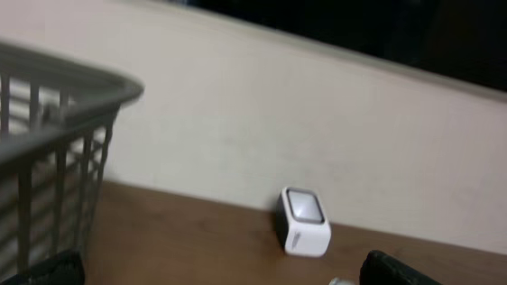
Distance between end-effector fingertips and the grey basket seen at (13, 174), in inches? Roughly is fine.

5 in

